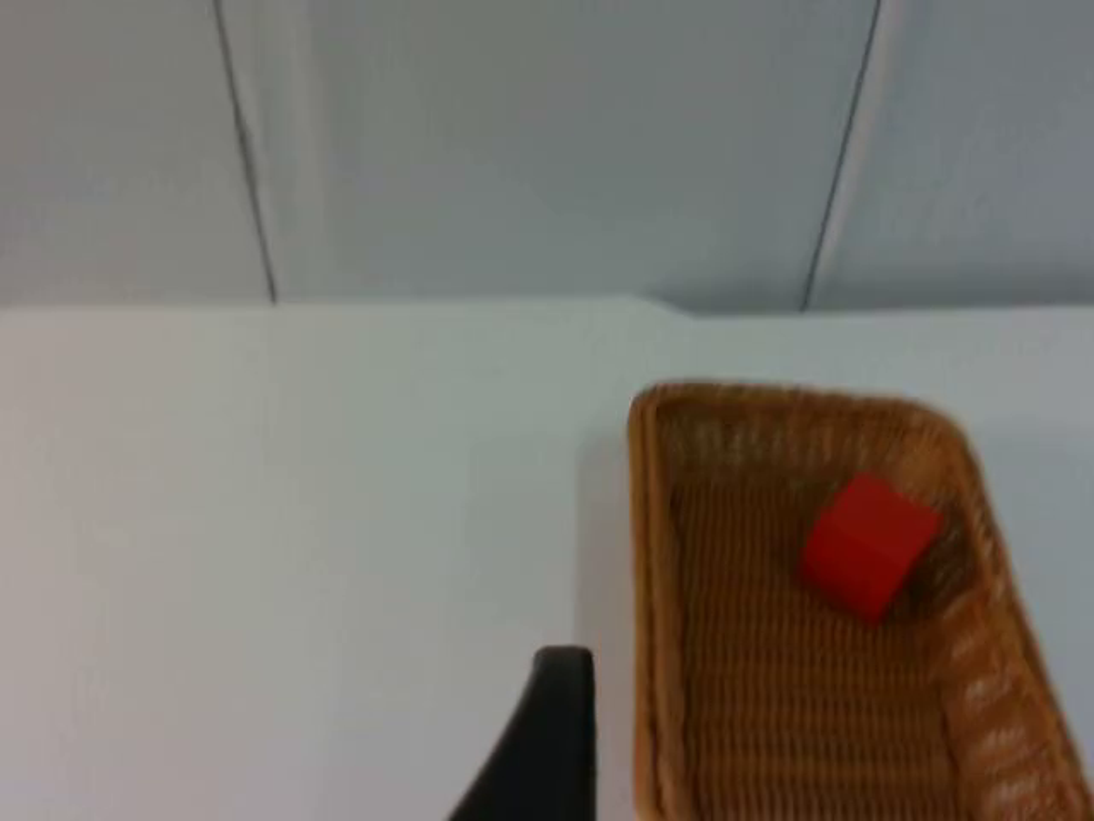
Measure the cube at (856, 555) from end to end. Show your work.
True size: about 6.3 cm
Endpoints: (829, 597), (897, 494)
Size in pixels = sqrt((897 - 829)^2 + (597 - 494)^2) = 123 px
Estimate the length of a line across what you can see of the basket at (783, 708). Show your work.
True size: about 18.2 cm
Endpoints: (636, 602), (1017, 602)
Size in pixels = 1017 - 636 = 381 px
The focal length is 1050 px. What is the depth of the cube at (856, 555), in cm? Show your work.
Distance from the camera = focal length * true size / size in pixels = 1050 * 6.3 / 123 = 53.8 cm
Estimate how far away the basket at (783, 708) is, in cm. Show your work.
Distance from the camera = focal length * true size / size in pixels = 1050 * 18.2 / 381 = 50.2 cm
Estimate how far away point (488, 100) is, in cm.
65.9
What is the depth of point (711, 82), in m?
0.669
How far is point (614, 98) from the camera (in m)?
0.668
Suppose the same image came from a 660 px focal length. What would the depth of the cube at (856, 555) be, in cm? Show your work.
Distance from the camera = focal length * true size / size in pixels = 660 * 6.3 / 123 = 33.8 cm
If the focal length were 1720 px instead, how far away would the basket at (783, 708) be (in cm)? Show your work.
Distance from the camera = focal length * true size / size in pixels = 1720 * 18.2 / 381 = 82.2 cm
